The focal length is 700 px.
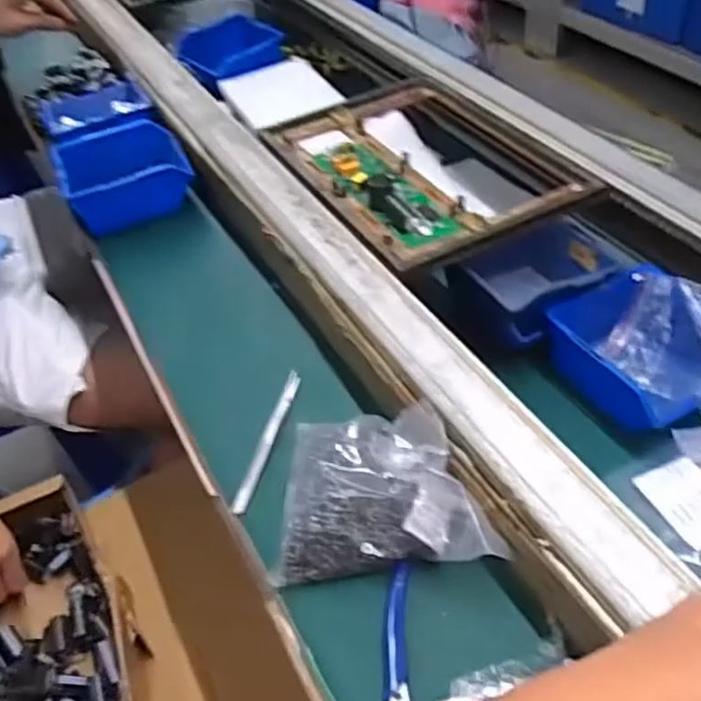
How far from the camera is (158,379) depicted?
1.880 feet

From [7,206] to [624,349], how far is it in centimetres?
94.9

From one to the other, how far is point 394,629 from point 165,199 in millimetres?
555

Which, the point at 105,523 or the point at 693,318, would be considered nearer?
the point at 693,318

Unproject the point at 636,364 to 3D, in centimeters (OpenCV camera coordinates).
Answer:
(25.1, 1.2, 61.4)

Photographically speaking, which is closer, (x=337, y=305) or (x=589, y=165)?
(x=337, y=305)

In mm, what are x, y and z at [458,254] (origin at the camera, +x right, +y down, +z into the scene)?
(96, -85, 624)

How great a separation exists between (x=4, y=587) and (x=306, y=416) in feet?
1.156

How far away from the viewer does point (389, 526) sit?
0.436 meters

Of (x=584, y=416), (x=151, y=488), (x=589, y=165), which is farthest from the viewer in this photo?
(x=151, y=488)

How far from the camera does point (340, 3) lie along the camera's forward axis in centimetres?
111.5

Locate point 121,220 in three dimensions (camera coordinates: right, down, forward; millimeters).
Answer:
(-255, -143, 782)

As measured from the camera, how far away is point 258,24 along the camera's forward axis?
4.019 ft

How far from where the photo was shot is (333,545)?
440mm

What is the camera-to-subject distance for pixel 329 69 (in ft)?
3.950

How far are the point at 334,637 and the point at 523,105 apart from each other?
61.8 centimetres

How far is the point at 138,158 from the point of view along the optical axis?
31.23 inches

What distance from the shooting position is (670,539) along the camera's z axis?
1.639 feet

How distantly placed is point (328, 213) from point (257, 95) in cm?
50.8

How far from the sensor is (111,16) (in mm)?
1093

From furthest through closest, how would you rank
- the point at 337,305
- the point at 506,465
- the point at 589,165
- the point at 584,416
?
the point at 589,165 > the point at 584,416 > the point at 337,305 > the point at 506,465

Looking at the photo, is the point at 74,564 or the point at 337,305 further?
the point at 74,564

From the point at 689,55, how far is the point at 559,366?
235.1 centimetres
